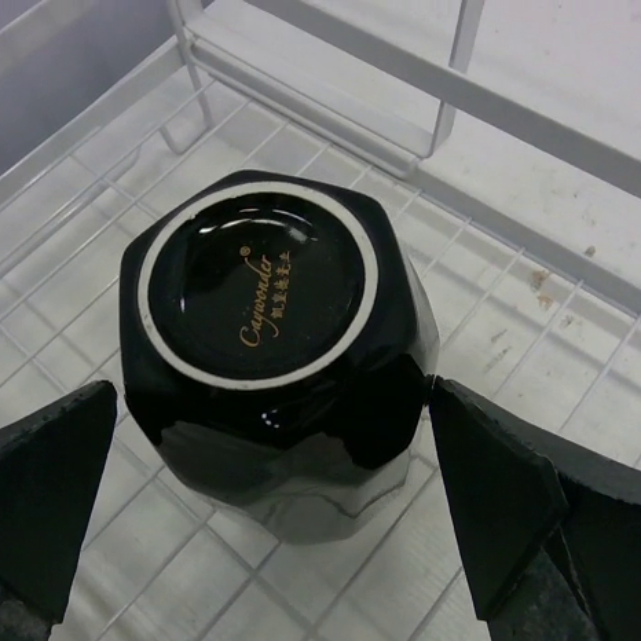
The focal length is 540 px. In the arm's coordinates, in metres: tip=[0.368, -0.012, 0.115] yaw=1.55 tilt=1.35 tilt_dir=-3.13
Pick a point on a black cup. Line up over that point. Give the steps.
Black cup: at (281, 336)
Spot straight below the gripper: (267, 423)
Gap right in the picture ≈ 0.010 m
Gap up in the picture ≈ -0.005 m (measured in the arm's xy plane; from this camera angle, the point appears above the landing spot)
Picture right, in the arm's axes = (cos(yaw), sin(yaw)) = (cos(1.55), sin(1.55)) = (0.021, 1.000)
Picture up, in the arm's axes = (-sin(yaw), cos(yaw)) = (-1.000, 0.021)
Move = gap right * picture right + gap up * picture up = 0.010 * (0.021, 1.000) + (-0.005) * (-1.000, 0.021) = (0.005, 0.010) m
Target = tip + move = (0.368, -0.012) + (0.005, 0.010) = (0.373, -0.002) m
Length of the move = sqrt(0.005^2 + 0.010^2) = 0.011 m
Lined up already (within 0.02 m)? 0.011 < 0.02, so yes
